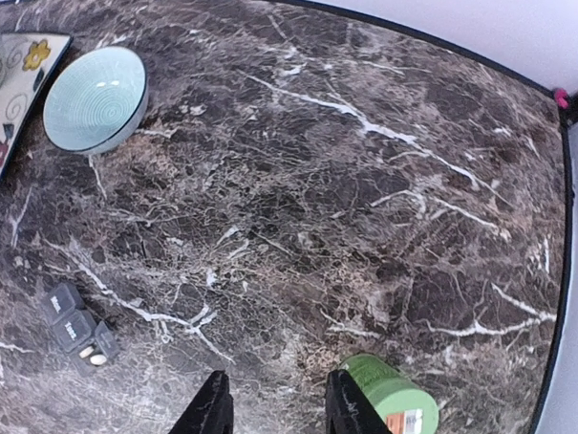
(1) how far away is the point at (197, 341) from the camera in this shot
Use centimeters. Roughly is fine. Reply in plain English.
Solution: From the lens, the point at (197, 341) is about 27 cm away.
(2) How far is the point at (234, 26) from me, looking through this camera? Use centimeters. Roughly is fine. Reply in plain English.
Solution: Seen from the camera, the point at (234, 26) lies at a depth of 33 cm.
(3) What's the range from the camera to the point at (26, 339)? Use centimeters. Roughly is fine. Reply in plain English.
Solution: The point at (26, 339) lies at roughly 25 cm from the camera.
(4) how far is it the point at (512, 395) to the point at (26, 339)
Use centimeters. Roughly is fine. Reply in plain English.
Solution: The direct distance between the point at (512, 395) and the point at (26, 339) works out to 53 cm.
